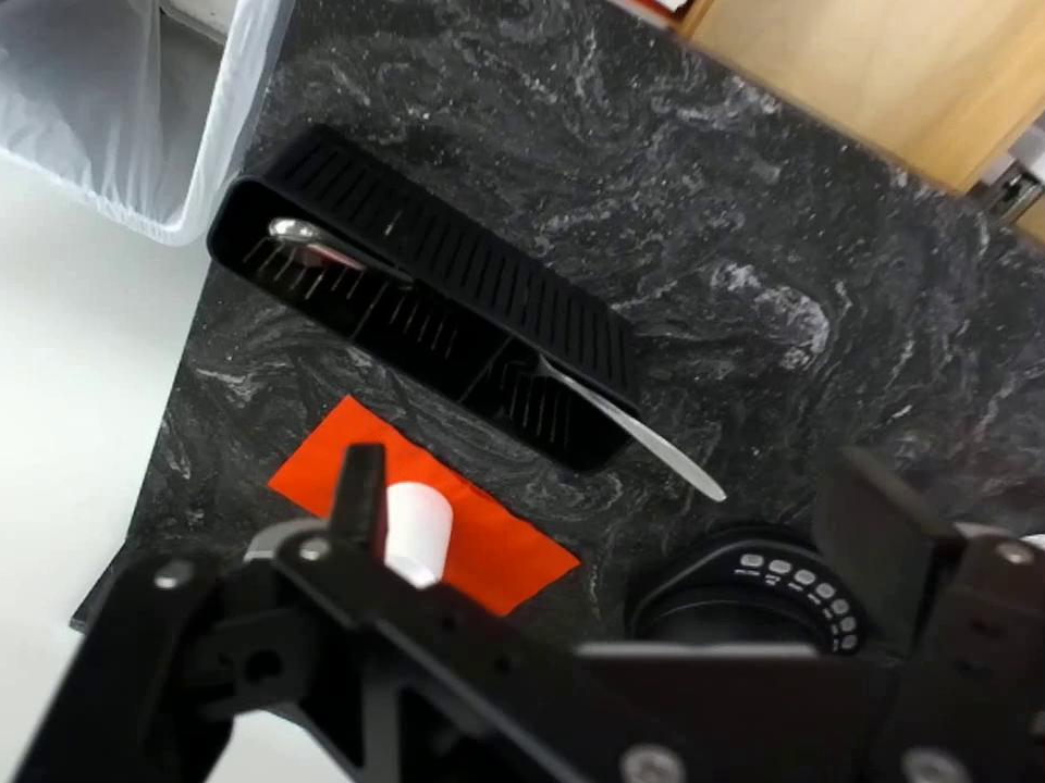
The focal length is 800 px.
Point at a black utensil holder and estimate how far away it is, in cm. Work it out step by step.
Pixel: (487, 311)
Endpoints: (242, 177), (636, 411)
Span in pixels = √((636 − 242)² + (411 − 177)²) = 458 px
True span ≈ 25.0 cm
Depth = focal length × true span / span in pixels = 800 × 25.0 / 458 = 43.7 cm
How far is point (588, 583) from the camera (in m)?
0.693
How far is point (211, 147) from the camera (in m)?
0.618
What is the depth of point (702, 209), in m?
0.486
